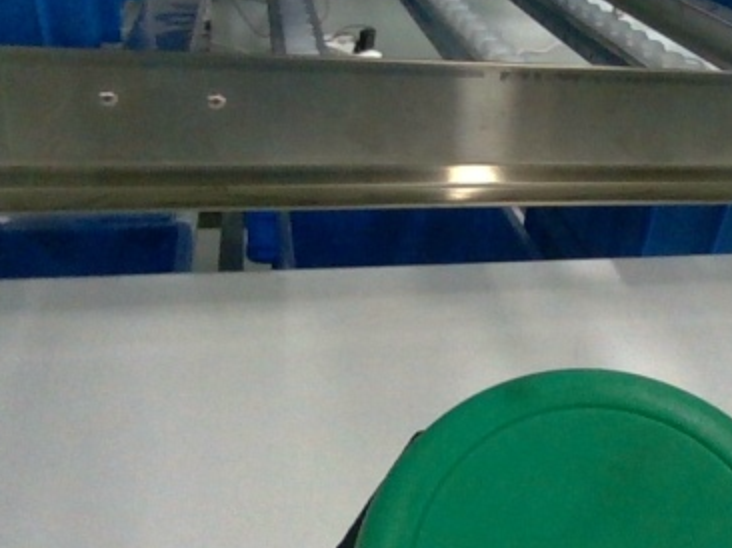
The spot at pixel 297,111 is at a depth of 47 centimetres.
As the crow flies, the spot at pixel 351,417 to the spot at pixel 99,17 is 26 centimetres.
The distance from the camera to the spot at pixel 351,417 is 48 centimetres.
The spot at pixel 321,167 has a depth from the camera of 50 centimetres.
